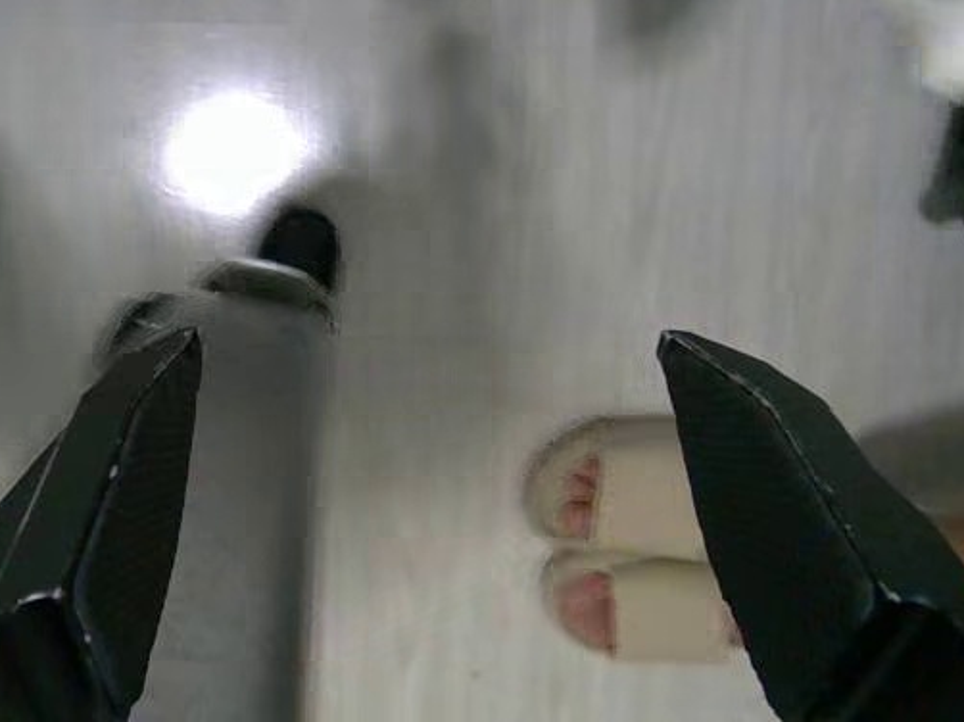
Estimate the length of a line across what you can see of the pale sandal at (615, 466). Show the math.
Real size ~ 10.1 cm
Opposite edges: (615, 419), (615, 552)
Size in the image = 552 - 419 = 133 px
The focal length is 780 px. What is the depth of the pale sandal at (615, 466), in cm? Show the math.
Distance = focal length * real size / size in the image = 780 * 10.1 / 133 = 59.2 cm
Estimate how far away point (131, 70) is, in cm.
57.3
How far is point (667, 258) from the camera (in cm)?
60.9
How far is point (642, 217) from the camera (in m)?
0.604
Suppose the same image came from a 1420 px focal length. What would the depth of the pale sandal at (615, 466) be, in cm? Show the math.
Distance = focal length * real size / size in the image = 1420 * 10.1 / 133 = 107.8 cm
